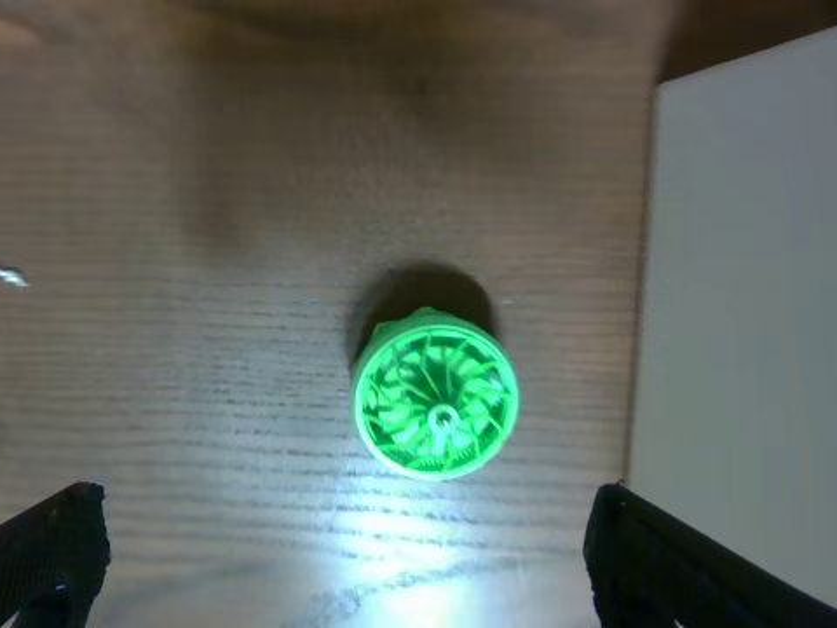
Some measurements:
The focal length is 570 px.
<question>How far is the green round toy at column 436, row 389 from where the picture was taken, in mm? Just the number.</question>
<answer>169</answer>
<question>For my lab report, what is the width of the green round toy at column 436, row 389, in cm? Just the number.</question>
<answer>5.1</answer>
